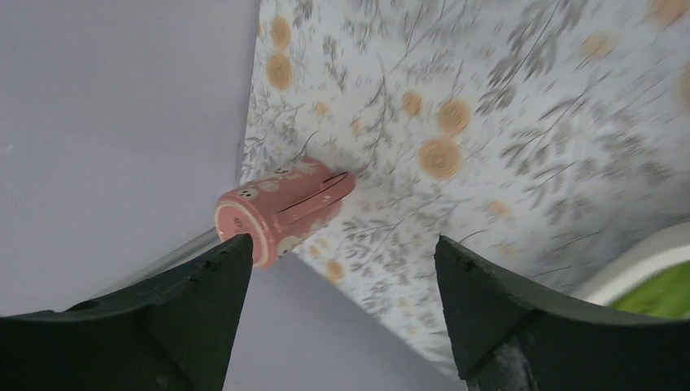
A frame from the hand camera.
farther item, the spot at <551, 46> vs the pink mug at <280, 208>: The pink mug at <280, 208>
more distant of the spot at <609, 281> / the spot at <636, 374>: The spot at <609, 281>
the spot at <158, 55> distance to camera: 31.6cm
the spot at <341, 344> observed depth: 47.8cm
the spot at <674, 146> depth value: 22.3cm
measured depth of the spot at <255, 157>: 47.6cm
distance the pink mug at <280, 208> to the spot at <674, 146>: 30.1cm
